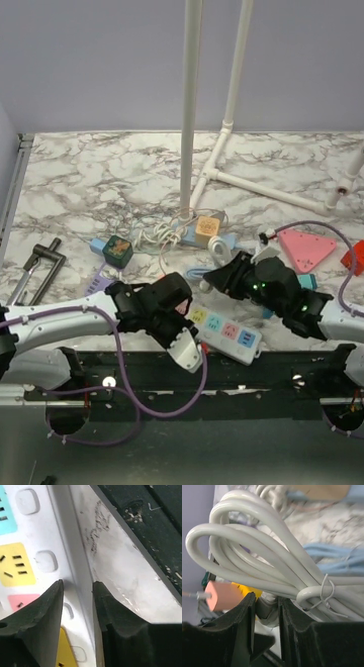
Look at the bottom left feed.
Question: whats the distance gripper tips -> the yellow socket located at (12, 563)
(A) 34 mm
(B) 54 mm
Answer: (B) 54 mm

